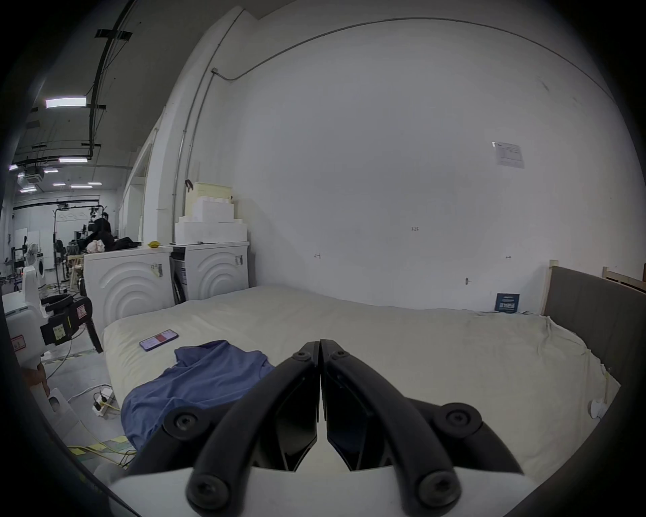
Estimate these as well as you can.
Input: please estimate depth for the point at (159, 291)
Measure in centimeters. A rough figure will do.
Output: 83
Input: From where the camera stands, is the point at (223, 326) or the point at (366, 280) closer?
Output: point at (223, 326)
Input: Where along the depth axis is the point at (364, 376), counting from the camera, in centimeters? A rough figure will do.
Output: 7
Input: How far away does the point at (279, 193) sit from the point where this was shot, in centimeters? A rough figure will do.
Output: 145
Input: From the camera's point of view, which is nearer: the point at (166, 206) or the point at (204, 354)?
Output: point at (204, 354)
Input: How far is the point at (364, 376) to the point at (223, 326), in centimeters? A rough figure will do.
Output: 82
